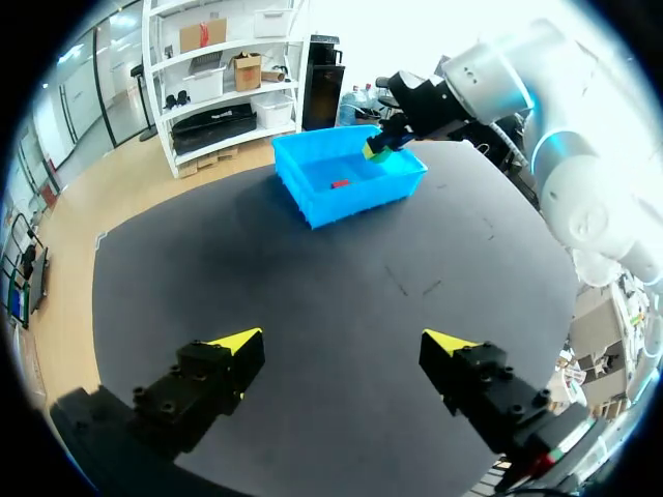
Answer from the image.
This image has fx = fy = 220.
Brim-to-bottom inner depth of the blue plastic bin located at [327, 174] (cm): 6.8
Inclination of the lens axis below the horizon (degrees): 56
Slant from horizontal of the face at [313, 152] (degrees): 84
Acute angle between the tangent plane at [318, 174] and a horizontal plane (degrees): 4
